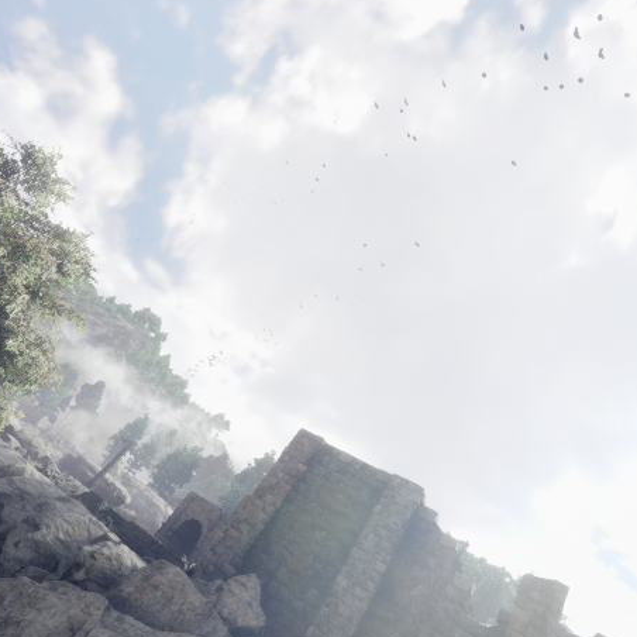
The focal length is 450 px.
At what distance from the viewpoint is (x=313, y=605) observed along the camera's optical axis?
50.6 ft

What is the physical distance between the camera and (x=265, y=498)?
18268 millimetres

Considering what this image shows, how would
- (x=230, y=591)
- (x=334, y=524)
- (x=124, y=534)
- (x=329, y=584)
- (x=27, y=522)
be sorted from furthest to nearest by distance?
(x=124, y=534)
(x=27, y=522)
(x=334, y=524)
(x=329, y=584)
(x=230, y=591)

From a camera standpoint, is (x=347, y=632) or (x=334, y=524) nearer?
(x=347, y=632)

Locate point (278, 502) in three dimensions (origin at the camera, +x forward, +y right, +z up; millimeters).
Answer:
(17992, -1376, -7175)

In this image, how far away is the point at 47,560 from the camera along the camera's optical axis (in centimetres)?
1760

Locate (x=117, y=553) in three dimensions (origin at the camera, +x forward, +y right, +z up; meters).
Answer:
(16.76, -6.78, -8.17)

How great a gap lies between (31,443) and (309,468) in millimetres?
27483

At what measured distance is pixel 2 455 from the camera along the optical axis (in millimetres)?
29163

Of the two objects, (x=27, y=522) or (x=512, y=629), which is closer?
(x=512, y=629)

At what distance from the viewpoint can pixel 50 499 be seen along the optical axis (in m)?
21.2

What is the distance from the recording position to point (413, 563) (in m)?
15.6

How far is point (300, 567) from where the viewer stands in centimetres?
1635

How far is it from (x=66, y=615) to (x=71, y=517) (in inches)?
299

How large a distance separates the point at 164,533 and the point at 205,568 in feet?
77.2

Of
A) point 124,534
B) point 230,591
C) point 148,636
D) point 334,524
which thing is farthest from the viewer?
point 124,534

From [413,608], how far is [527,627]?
3.50m

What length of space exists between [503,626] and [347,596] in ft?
25.1

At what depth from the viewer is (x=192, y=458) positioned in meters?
80.9

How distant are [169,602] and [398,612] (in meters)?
7.08

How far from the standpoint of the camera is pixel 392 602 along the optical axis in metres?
14.9

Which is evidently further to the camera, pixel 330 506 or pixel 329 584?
pixel 330 506

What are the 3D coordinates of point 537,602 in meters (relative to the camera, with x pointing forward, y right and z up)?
(13.62, 6.94, -8.90)
